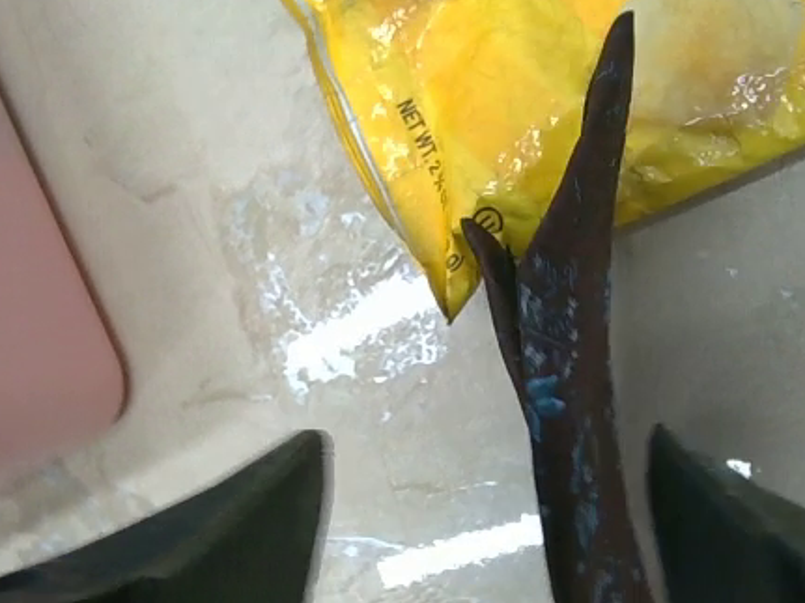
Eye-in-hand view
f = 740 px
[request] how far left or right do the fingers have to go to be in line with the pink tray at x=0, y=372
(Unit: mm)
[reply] 161 mm left.
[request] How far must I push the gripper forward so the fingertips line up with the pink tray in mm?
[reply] 68 mm.
